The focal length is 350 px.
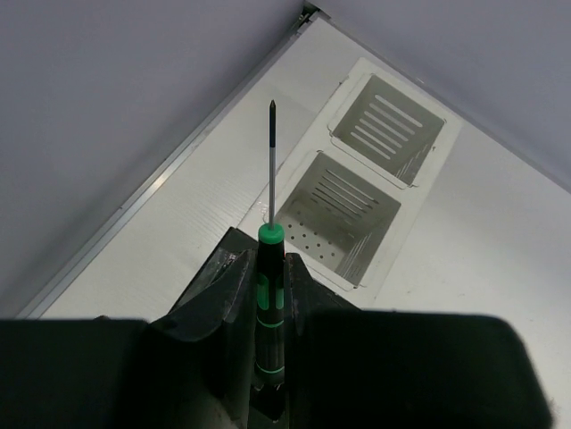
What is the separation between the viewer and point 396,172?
0.362m

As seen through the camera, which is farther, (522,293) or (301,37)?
(301,37)

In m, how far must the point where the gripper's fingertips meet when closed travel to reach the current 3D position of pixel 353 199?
0.166

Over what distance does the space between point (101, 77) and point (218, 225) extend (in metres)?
0.173

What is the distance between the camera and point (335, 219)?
0.351 m

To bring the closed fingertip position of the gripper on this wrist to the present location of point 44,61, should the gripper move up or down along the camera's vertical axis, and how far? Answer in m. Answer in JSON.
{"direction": "up", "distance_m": 0.110}

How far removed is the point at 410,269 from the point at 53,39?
14.62 inches

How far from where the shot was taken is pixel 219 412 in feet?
0.245

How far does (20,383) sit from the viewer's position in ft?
0.099

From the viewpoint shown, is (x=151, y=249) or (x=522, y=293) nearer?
(x=151, y=249)

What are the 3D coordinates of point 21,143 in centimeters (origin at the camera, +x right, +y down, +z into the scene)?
(-17.1, -5.0, 22.6)

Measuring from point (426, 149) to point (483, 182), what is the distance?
7.93 inches

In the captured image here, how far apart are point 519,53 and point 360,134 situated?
206 mm

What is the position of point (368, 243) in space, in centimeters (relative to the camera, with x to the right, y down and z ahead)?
(7.2, 2.0, 29.0)

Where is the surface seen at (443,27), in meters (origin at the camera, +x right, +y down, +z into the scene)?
(0.191, -0.226, 0.405)

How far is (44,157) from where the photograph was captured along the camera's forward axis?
0.826ft

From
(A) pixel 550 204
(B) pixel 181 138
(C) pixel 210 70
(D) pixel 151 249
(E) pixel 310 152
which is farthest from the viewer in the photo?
(A) pixel 550 204

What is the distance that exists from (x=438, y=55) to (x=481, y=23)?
0.062 metres

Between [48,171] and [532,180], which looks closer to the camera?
[48,171]

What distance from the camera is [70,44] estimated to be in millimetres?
211

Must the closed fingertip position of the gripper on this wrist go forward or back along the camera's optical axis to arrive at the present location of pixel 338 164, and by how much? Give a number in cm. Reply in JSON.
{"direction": "forward", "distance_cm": 11.8}

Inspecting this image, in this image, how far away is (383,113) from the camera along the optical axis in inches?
12.65

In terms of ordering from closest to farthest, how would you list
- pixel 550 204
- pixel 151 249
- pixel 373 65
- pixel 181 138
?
pixel 373 65 < pixel 151 249 < pixel 181 138 < pixel 550 204

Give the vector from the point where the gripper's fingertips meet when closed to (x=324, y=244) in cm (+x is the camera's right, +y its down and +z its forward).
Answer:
(5.0, 0.9, 21.5)

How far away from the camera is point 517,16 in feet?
1.165

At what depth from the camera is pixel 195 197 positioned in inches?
14.69

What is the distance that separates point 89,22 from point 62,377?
0.248m
